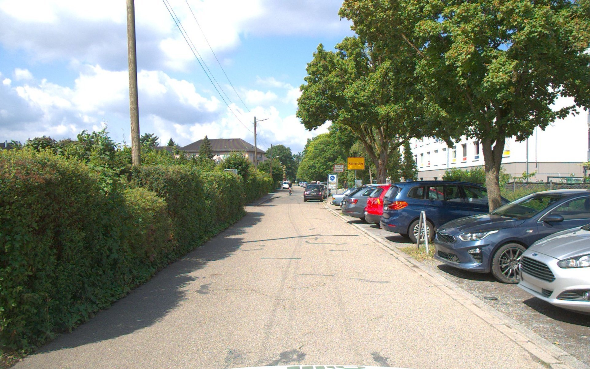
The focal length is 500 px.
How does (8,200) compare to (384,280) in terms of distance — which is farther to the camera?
(384,280)

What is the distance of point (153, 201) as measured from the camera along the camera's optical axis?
27.4ft

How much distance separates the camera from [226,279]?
321 inches

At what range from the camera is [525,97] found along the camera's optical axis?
1162 centimetres

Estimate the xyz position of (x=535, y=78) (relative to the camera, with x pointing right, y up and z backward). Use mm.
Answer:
(5166, 2137, -10860)

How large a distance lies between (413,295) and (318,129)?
21.1 m

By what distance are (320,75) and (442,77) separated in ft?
46.0

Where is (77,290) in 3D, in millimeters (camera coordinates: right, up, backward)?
(-2463, -1150, -5510)

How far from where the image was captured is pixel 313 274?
8515mm

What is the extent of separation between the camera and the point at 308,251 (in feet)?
38.1

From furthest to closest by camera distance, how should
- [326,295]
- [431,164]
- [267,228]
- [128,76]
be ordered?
[431,164], [267,228], [128,76], [326,295]

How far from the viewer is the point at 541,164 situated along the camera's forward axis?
4007 cm

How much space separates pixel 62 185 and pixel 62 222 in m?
0.39

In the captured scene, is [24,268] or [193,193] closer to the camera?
[24,268]

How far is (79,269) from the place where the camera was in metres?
5.53

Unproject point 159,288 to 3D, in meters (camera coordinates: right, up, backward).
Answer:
(-2.06, -1.50, -7.31)

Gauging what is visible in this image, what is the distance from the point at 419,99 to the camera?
12613 millimetres

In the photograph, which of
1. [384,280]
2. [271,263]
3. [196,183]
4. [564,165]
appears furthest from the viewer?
[564,165]

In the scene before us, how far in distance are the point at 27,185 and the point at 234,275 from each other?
14.5 feet

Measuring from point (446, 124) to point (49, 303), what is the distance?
919cm

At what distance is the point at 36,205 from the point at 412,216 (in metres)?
10.1

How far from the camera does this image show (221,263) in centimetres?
960

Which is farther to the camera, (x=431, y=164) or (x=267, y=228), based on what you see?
(x=431, y=164)
